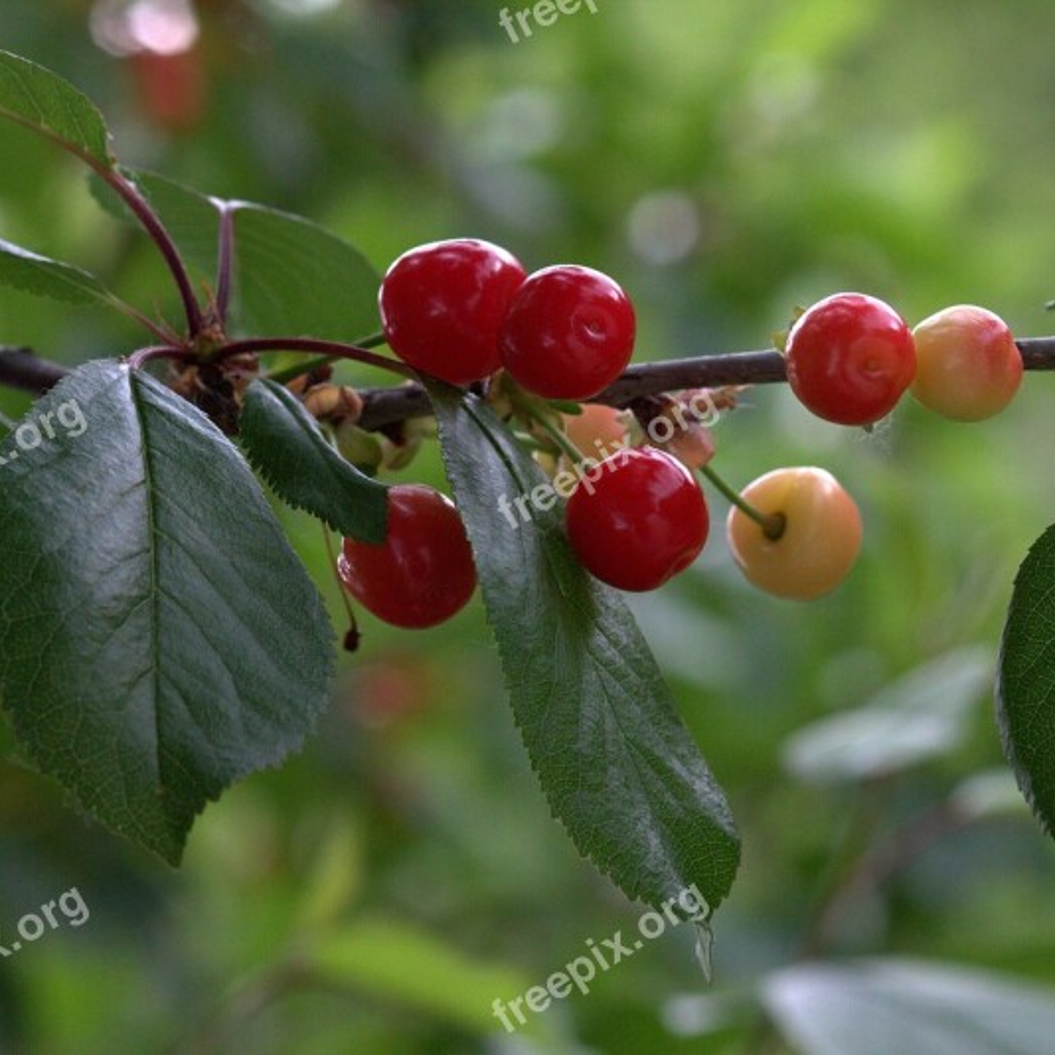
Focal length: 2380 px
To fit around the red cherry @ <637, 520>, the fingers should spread 17 millimetres.
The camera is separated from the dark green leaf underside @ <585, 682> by 278 millimetres.
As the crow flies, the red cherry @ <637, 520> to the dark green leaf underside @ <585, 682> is 23 millimetres.
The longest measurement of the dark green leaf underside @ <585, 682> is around 69 millimetres.
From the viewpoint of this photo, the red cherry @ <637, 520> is 290 millimetres away.
